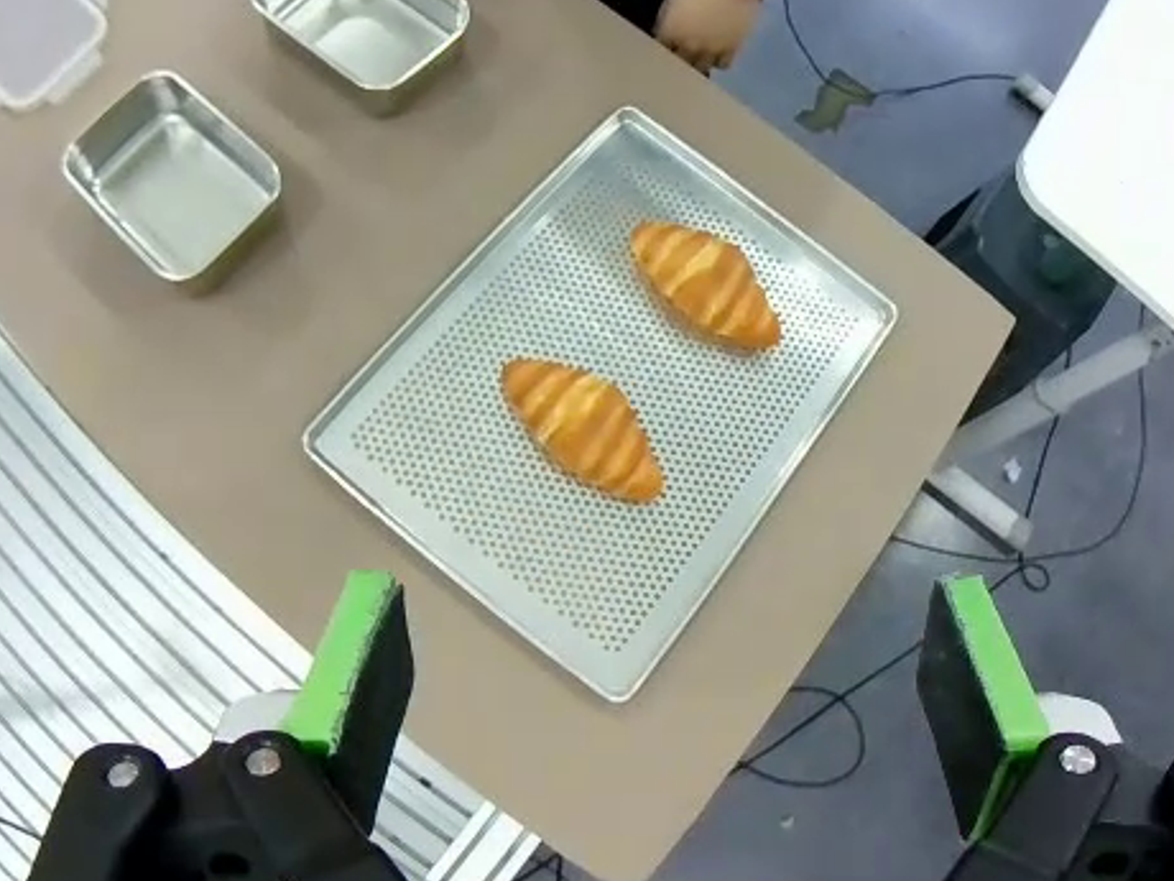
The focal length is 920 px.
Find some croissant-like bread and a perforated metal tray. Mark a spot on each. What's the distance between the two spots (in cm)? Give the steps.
Croissant-like bread: at (578, 417), depth ≈ 65.8 cm
Perforated metal tray: at (601, 578), depth ≈ 66.5 cm
Offset across the image ≈ 12.2 cm
Depth offset = 66.5 − 65.8 = 0.7 cm
Straight-line distance = √(offset across the image² + depth offset²) = √(12.2² + 0.7²) = 12.2 cm
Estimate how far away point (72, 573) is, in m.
0.694
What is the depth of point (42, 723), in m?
0.638
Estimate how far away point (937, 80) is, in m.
2.086
